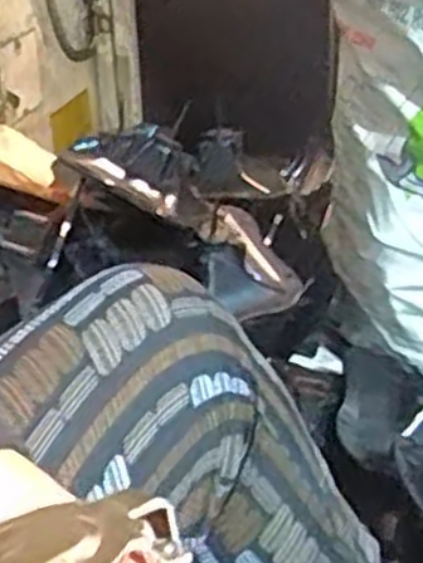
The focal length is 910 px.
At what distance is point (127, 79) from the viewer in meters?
1.589

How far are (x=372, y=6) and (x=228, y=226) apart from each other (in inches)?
12.79

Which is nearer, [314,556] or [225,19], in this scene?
[314,556]

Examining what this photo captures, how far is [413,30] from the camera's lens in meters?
0.886

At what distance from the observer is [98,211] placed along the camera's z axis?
3.680ft

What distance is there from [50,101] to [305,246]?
1.620 feet

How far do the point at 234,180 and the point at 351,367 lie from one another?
314 millimetres

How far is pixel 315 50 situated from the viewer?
145.6 cm

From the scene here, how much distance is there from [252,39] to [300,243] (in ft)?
1.441

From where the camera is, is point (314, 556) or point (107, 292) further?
point (314, 556)

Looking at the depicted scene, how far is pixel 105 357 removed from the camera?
505 mm

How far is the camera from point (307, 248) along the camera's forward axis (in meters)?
1.258

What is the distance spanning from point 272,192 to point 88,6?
20.47 inches

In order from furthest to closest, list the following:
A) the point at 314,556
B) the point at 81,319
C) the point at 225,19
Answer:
the point at 225,19
the point at 314,556
the point at 81,319

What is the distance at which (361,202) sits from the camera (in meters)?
1.040

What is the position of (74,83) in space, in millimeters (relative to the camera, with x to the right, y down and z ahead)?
(-234, -339, 1546)

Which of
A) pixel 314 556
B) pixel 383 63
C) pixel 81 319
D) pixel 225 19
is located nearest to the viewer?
pixel 81 319

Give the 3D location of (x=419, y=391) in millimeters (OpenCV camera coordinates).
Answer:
(228, 119, 1001)

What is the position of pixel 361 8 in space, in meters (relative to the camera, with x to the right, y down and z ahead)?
(0.164, -0.299, 0.956)

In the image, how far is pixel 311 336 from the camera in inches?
49.80

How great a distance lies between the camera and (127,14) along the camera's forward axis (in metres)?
1.555

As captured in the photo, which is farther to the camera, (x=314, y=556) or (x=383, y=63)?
(x=383, y=63)

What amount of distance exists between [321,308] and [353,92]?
31.2 cm
